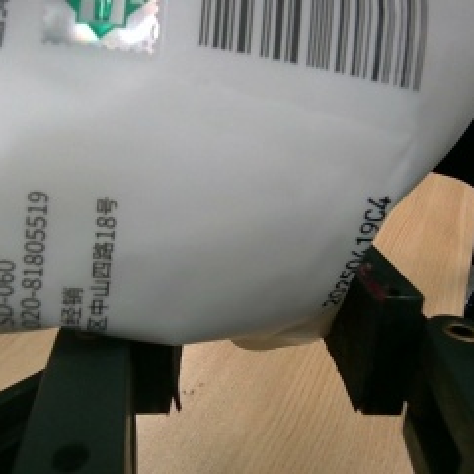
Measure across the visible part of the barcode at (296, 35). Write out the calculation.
Actual size ≈ 3.1 cm
Edge pixels: (200, 29), (422, 45)
Apparent size = √((422 - 200)² + (45 - 29)²) = 223 px
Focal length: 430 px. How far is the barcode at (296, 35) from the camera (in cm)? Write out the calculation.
Depth = focal length · actual size / apparent size = 430 · 3.1 / 223 = 6.0 cm
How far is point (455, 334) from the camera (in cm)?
7.1
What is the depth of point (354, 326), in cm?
7.9
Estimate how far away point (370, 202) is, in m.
0.065
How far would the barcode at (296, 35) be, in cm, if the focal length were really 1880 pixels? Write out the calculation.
Depth = focal length · actual size / apparent size = 1880 · 3.1 / 223 = 26.1 cm
